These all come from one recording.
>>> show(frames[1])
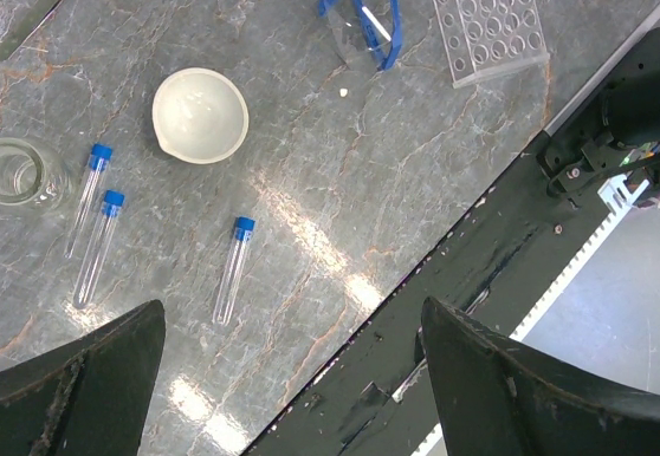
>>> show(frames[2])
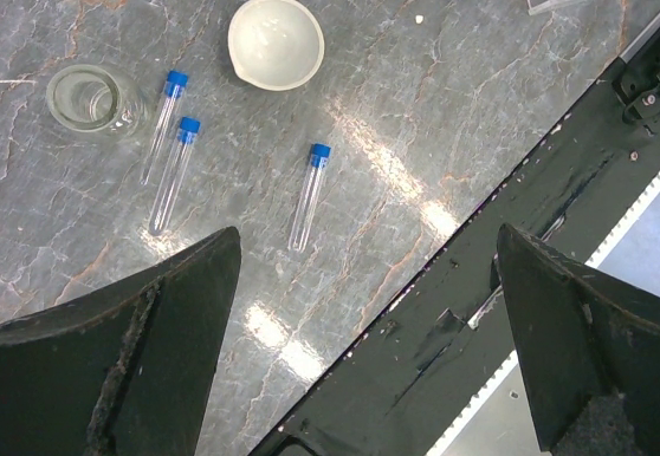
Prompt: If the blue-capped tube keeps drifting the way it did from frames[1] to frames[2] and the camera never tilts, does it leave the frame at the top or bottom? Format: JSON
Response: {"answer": "top"}

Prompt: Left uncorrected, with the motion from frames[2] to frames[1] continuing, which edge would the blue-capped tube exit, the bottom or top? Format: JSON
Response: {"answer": "bottom"}

